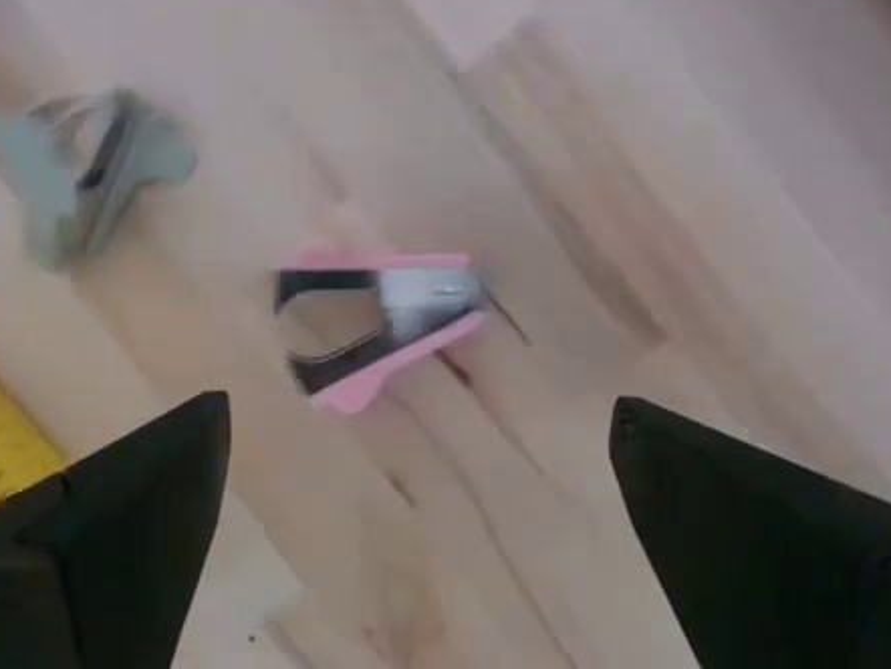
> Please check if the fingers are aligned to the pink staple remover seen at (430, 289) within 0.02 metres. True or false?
True
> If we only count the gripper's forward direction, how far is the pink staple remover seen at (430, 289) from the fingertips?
6.7 centimetres
